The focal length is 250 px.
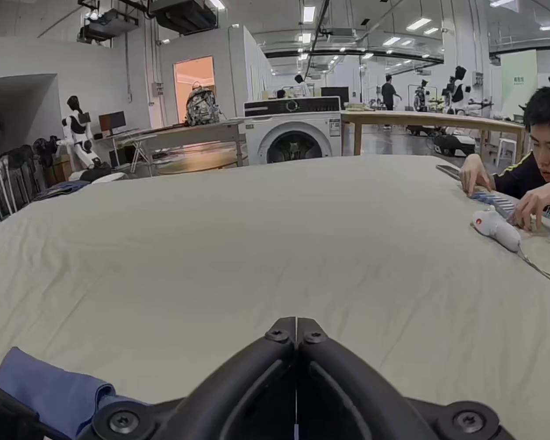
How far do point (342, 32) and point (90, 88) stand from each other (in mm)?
7429

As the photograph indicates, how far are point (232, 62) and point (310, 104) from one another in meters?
5.43

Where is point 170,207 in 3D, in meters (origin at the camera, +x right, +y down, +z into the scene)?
(-0.292, -0.032, 0.661)

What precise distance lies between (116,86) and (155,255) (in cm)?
666.7

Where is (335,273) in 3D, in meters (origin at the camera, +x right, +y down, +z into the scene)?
(0.088, 0.079, 0.353)

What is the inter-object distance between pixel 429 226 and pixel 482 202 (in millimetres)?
249

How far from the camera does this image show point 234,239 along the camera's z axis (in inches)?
18.64

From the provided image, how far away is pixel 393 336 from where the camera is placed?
0.779 ft

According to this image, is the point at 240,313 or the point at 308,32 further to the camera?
the point at 308,32

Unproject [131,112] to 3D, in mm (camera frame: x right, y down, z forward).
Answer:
(-3671, -2661, 5283)

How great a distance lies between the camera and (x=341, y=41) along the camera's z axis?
6.55 meters

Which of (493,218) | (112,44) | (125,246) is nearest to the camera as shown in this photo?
(493,218)

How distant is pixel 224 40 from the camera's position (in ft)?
17.04

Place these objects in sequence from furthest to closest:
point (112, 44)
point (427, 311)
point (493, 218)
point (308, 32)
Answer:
point (308, 32), point (112, 44), point (493, 218), point (427, 311)

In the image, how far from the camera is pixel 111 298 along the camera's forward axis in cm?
33.3

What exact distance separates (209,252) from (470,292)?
0.42 m

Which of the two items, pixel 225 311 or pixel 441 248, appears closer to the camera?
pixel 225 311

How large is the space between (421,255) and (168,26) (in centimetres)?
654.1

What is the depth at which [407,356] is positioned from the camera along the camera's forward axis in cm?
20.9

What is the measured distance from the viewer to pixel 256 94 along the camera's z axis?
259.72 inches

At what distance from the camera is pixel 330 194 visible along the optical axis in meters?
0.64

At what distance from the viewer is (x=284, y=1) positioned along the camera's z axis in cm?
587.3
